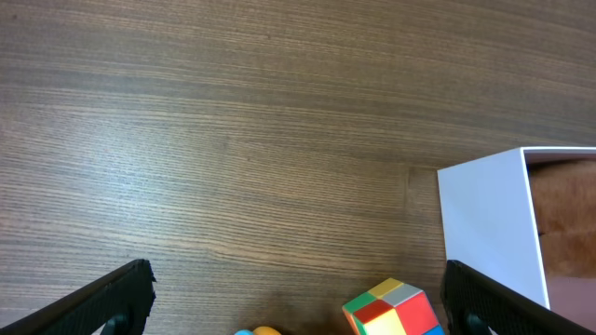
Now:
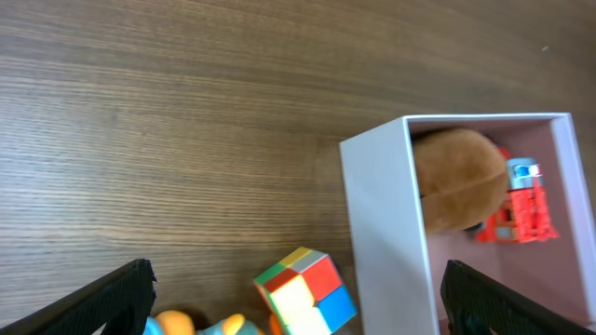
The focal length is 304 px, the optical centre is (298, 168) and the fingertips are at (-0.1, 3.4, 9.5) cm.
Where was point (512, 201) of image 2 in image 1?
out of view
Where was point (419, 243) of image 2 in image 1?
[541, 288]
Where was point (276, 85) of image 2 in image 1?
[369, 114]
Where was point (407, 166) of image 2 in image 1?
[525, 201]
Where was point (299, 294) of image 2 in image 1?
[394, 329]
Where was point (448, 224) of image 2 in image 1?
[575, 270]
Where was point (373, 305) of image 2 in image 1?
out of view
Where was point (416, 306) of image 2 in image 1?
out of view
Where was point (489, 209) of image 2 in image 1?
out of view
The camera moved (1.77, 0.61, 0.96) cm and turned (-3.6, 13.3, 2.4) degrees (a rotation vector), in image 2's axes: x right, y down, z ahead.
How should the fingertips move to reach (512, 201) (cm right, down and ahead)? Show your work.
In image 1: out of view, so can't triangulate
Depth ≈ 26.7 cm
Right of the camera ≈ 19.1 cm
Down from the camera ≈ 3.0 cm
From the fingertips = (right, down, depth) − fingertips = (19.1, 3.0, 26.7) − (-0.1, 3.4, 9.5) = (19.2, -0.4, 17.2) cm
Is that point where the fingertips would close? no
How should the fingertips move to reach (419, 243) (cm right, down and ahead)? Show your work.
In image 1: (541, 288)
Lens distortion: small, but there's too little parallax to triangulate reliably
Depth ≈ 20.0 cm
Right of the camera = (x − centre x) × depth ÷ focal length = (419 − 298) × 20.0 ÷ 304 = 8.0 cm
Down from the camera = (y − centre y) × depth ÷ focal length = (243 − 168) × 20.0 ÷ 304 = 4.9 cm
From the fingertips = (right, down, depth) − fingertips = (8.0, 4.9, 20.0) − (-0.1, 3.4, 9.5) = (8.1, 1.5, 10.5) cm
Is that point where the fingertips would close? no
